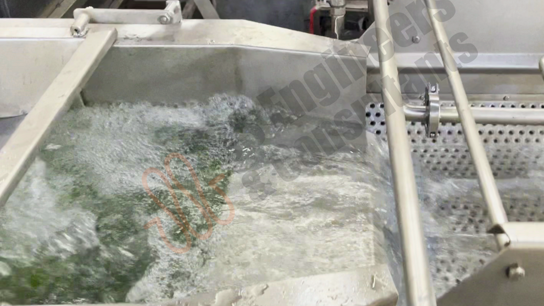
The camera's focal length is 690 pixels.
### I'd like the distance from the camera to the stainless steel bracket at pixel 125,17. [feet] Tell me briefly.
6.2ft, roughly.

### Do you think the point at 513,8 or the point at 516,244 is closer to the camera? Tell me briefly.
Pretty sure it's the point at 516,244.

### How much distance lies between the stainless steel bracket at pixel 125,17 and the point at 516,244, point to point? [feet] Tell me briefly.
Roughly 3.9ft.

